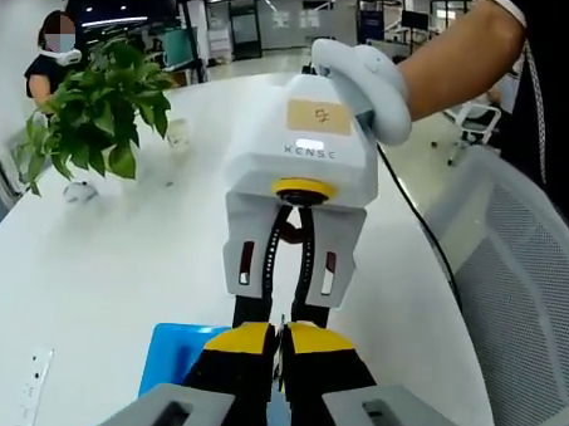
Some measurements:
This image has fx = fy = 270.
### Distance of the spot at <197, 58> from the lens? In centimetres, please. Number only.
148.1

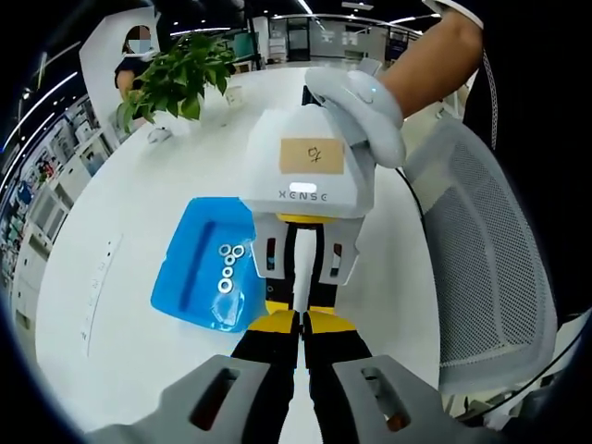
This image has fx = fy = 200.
### Distance of the spot at <263, 240> from the lens? In centimetres, please. Number only.
15.2

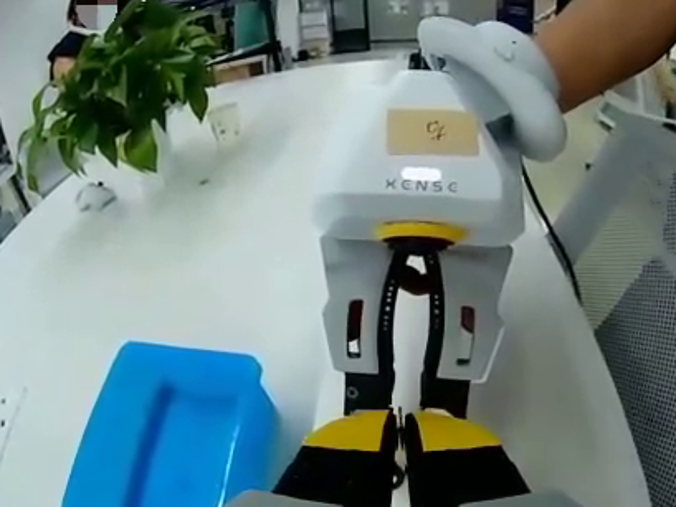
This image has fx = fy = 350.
### Distance of the spot at <243, 4> from the lens? In centimetres, please. Number only.
136.2

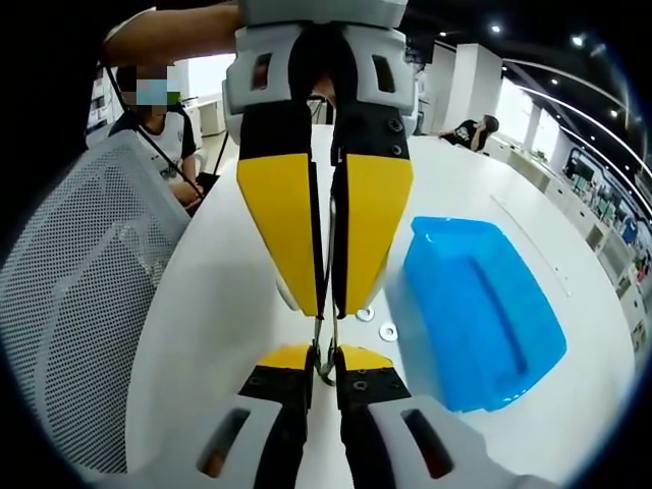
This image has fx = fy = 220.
### Distance of the spot at <168, 174> from the lens? In centimetres, please. Number only.
59.7

